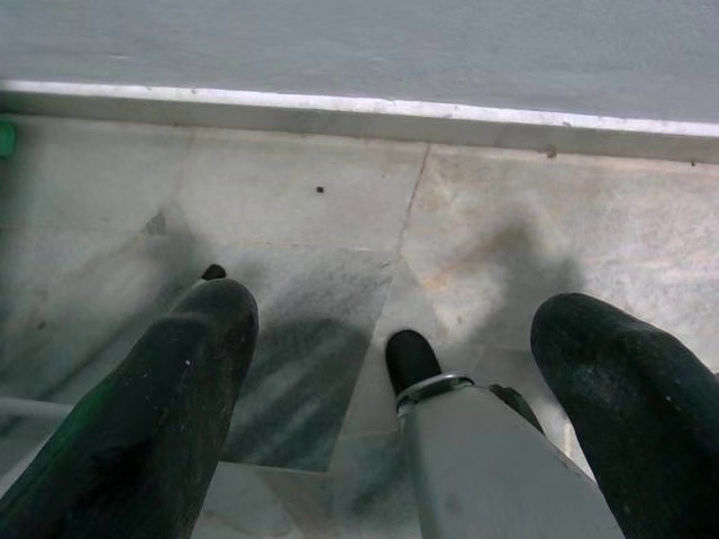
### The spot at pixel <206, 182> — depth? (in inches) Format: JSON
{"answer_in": 28}

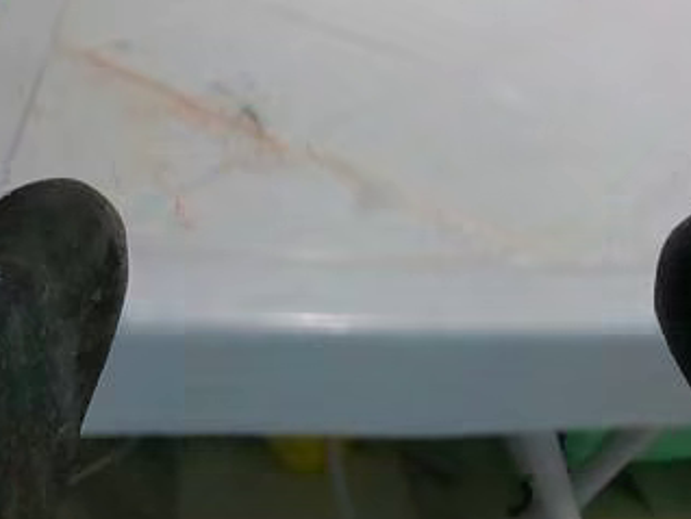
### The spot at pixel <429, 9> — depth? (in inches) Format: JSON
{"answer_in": 19}

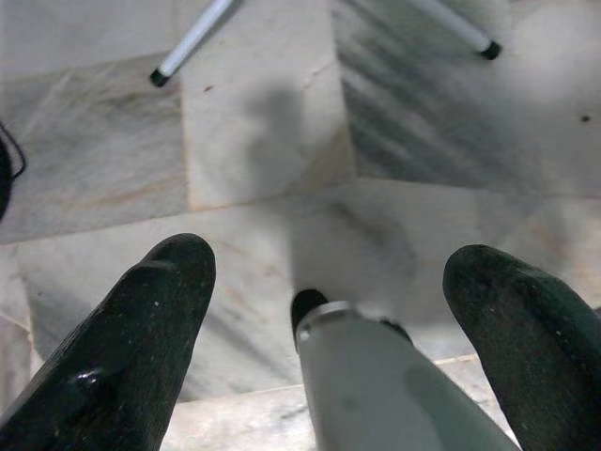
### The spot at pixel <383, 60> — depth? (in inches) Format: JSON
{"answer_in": 27}

